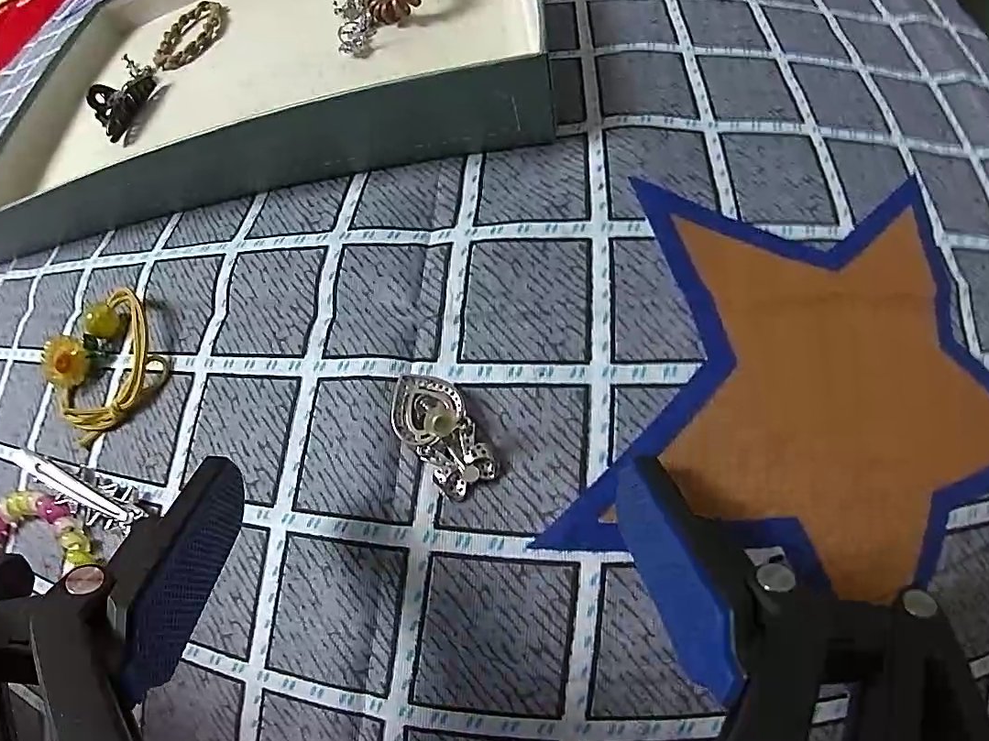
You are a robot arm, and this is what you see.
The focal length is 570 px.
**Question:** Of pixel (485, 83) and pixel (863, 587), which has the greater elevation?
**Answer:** pixel (485, 83)

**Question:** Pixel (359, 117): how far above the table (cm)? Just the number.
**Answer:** 2.4

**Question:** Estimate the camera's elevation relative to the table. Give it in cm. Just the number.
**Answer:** 13.0

